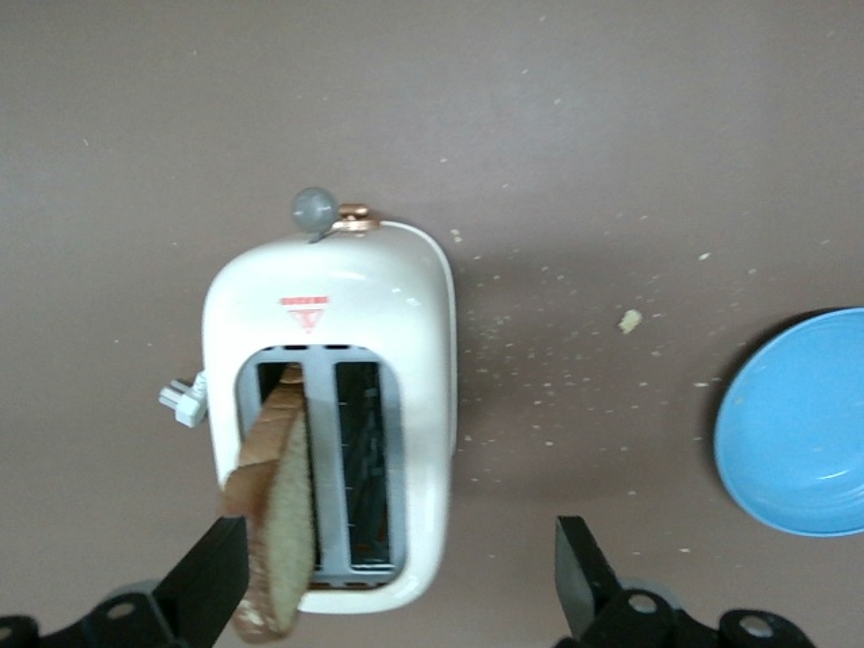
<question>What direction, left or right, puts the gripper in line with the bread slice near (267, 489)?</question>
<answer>Left, no doubt.</answer>
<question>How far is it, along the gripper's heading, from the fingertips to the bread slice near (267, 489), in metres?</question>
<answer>About 0.063 m.</answer>
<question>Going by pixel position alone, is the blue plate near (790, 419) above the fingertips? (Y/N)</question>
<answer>Y.</answer>
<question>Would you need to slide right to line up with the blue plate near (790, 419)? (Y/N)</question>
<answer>Y</answer>
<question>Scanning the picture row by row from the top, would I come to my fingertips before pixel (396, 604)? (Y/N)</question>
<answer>Y.</answer>
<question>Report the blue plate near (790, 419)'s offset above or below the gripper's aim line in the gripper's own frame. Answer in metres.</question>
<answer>Shift 0.035 m down.</answer>
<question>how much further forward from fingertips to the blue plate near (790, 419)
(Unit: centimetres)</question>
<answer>Roughly 26.5 cm.</answer>
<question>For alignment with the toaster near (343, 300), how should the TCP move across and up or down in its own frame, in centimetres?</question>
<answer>Shift 3.6 cm left and 6.8 cm up.</answer>
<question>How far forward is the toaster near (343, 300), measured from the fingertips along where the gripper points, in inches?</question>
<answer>Around 4.0 in forward.</answer>
